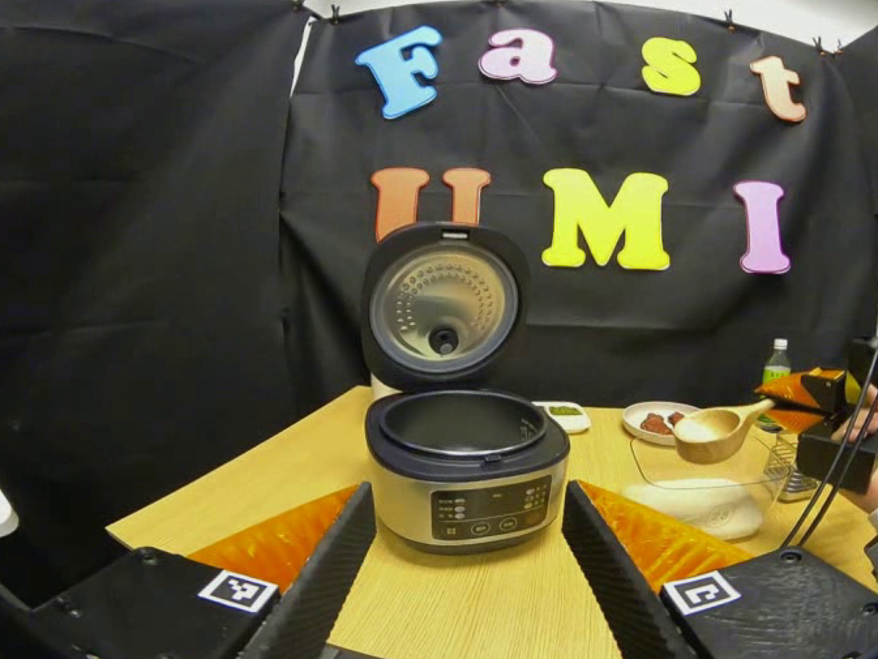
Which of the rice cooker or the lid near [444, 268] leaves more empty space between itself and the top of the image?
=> the rice cooker
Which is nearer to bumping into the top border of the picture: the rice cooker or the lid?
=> the lid
